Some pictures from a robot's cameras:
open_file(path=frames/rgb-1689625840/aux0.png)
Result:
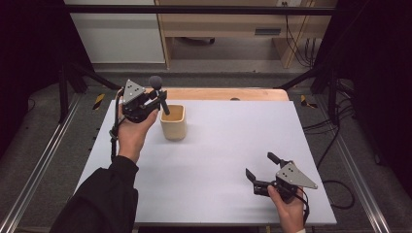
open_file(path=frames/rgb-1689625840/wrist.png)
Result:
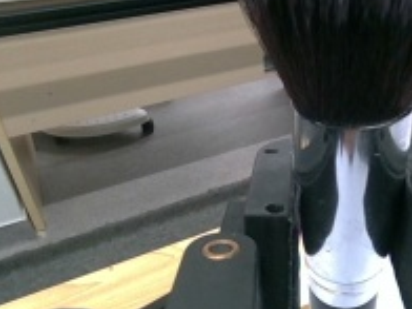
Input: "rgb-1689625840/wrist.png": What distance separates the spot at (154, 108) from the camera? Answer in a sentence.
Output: The camera is 2.19 metres from the spot at (154, 108).
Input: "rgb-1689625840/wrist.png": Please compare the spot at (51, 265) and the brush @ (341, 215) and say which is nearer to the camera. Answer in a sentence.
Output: The brush @ (341, 215) is nearer the lens.
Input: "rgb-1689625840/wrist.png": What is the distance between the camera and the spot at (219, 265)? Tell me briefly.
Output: 0.07 metres or so.
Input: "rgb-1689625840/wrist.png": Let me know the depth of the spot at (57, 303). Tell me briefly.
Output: 0.44 metres or so.
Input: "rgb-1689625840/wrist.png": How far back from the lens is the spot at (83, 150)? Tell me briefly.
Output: Around 1.93 metres.
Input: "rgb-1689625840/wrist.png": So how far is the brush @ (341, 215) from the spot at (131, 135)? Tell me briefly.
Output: Straight line: 1.93 metres.
